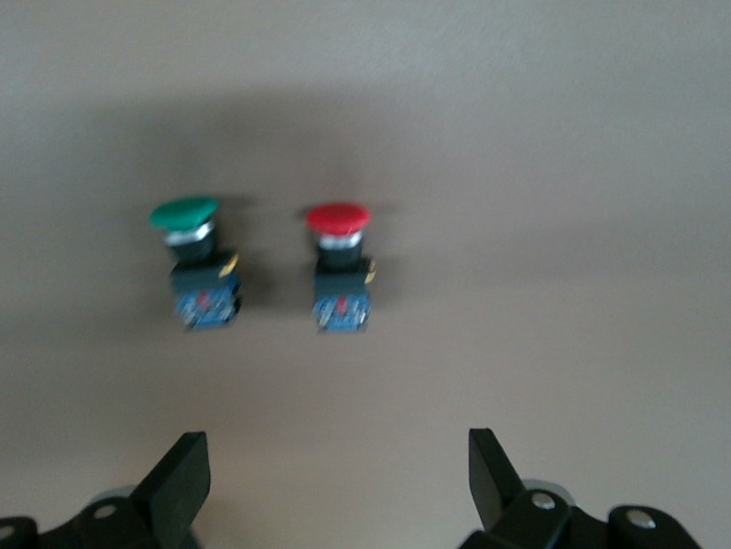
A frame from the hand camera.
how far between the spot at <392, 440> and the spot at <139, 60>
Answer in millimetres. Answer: ~322 mm
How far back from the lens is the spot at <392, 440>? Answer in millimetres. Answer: Close to 367 mm.
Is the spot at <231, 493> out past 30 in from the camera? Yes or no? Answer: no
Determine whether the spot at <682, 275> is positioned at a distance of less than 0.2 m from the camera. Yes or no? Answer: no
